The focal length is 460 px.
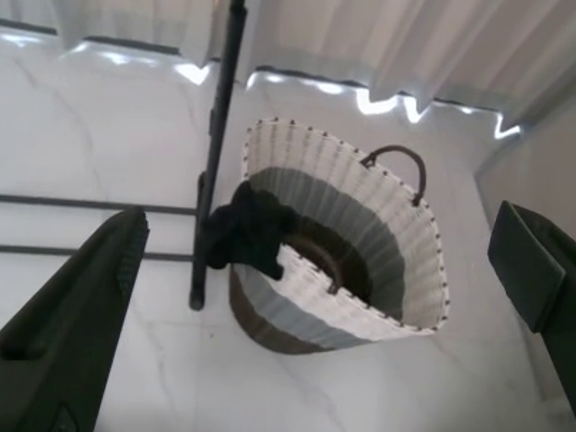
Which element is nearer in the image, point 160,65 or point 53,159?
point 53,159

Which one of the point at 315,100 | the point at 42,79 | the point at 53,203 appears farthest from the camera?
the point at 315,100

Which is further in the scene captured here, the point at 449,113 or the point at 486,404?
the point at 449,113

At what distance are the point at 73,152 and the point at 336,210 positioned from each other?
0.765 metres

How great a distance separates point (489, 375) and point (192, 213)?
951 millimetres

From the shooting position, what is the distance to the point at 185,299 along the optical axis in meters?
1.181

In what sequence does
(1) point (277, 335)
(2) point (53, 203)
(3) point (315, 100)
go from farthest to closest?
(3) point (315, 100) > (2) point (53, 203) > (1) point (277, 335)

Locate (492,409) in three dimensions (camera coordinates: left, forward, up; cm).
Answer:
(-55.6, 123.6, -52.7)

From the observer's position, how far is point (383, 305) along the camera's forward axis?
105.7 cm

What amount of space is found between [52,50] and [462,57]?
1334 mm

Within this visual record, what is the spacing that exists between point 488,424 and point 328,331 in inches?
24.21

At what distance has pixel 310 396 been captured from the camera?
1.139 metres

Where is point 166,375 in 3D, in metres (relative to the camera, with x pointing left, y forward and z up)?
(0.289, 1.084, -0.379)

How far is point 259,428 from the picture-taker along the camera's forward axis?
1078 mm

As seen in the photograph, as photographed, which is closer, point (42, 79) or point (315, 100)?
point (42, 79)

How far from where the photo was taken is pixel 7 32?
56.35 inches

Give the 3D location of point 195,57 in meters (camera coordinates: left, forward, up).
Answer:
(0.305, 1.526, 0.517)

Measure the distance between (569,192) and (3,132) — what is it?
1606mm

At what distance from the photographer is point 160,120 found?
143.0 centimetres

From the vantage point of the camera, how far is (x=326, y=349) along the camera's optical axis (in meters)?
1.065

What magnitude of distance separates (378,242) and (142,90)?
2.925 ft

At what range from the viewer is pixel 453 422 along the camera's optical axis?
3.916 feet

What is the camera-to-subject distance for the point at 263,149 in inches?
39.31
